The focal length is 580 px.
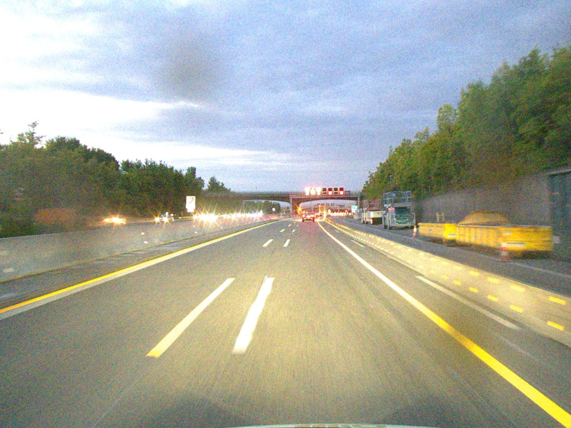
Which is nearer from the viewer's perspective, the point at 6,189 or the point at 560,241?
the point at 560,241

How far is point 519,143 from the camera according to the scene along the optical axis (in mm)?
33233

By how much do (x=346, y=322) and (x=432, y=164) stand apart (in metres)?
54.4

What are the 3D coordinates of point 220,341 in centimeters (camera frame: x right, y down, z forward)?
(-76, 141, 675)

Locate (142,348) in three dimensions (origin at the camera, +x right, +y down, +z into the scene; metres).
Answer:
(-1.58, 1.41, 6.42)

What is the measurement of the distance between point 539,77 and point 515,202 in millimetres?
12112

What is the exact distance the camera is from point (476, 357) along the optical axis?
6168 mm

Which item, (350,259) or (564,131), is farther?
(564,131)

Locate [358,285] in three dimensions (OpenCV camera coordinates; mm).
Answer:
(1497, 1403, 11745)

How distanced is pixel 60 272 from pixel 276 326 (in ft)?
25.1

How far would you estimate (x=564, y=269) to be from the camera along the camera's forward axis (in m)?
14.8

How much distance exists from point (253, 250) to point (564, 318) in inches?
625

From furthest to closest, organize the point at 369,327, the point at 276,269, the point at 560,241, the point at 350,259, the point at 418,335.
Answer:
the point at 350,259 > the point at 560,241 > the point at 276,269 > the point at 369,327 > the point at 418,335

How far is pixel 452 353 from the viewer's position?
6.20 m

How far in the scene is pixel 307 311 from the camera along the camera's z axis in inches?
346

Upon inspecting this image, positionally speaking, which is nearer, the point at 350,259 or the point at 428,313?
the point at 428,313

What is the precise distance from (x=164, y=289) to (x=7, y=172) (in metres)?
76.9

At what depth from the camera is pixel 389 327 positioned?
7664mm

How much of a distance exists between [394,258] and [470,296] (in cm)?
831

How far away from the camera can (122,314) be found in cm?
847

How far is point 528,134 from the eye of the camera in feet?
106

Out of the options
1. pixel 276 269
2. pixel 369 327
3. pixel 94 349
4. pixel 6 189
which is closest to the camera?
pixel 94 349

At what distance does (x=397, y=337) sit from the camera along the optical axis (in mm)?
6932
